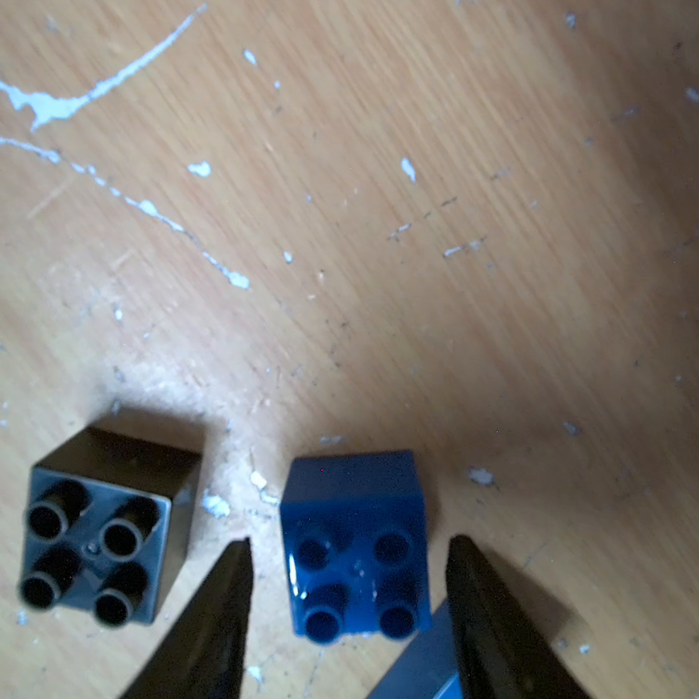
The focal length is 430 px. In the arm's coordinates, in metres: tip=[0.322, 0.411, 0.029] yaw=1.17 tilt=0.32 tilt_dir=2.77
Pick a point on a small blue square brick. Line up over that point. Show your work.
Small blue square brick: pixel (353, 500)
Going straight down, the gripper lands at: (340, 563)
Error right in the picture ≈ 0.003 m
Error up in the picture ≈ 0.014 m
Picture right, in the arm's axes = (cos(yaw), sin(yaw)) = (cos(1.17), sin(1.17)) = (0.390, 0.921)
Picture up, in the arm's axes = (-sin(yaw), cos(yaw)) = (-0.921, 0.390)
Move = error right × picture right + error up × picture up = 0.003 × (0.390, 0.921) + 0.014 × (-0.921, 0.390) = (-0.012, 0.008) m
New position = tip + move = (0.322, 0.411) + (-0.012, 0.008) = (0.310, 0.419) m
Length of the move = √((-0.012)² + 0.008²) = 0.014 m
Lined up to begin with (within 0.02 m)? 0.014 < 0.02, so yes
